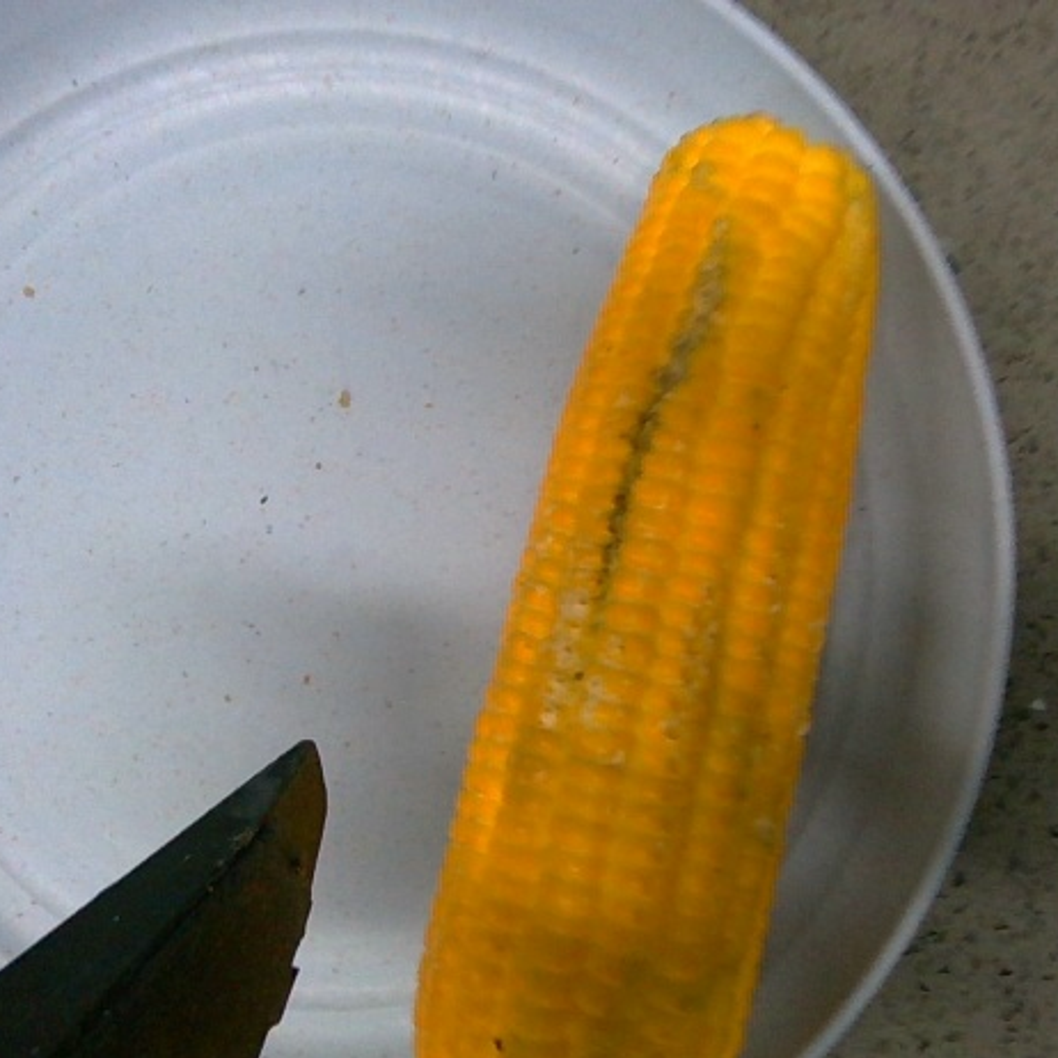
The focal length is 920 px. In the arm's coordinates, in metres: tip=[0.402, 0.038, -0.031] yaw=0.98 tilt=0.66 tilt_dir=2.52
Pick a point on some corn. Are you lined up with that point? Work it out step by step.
Corn: at (589, 972)
Going straight down, the gripper lands at: (665, 754)
Gap right in the image ≈ -0.008 m
Gap up in the image ≈ -0.027 m
Image right, in the arm's axes = (cos(yaw), sin(yaw)) = (cos(0.98), sin(0.98)) = (0.557, 0.830)
Image up, in the arm's axes = (-sin(yaw), cos(yaw)) = (-0.830, 0.557)
Move = gap right * image right + gap up * image up = -0.008 * (0.557, 0.830) + (-0.027) * (-0.830, 0.557) = (0.018, -0.022) m
Goal = tip + move = (0.402, 0.038) + (0.018, -0.022) = (0.420, 0.016) m
Distance to move = sqrt(0.018^2 + (-0.022)^2) = 0.028 m
Lined up (within 0.02 m)? 0.028 >= 0.02, so no
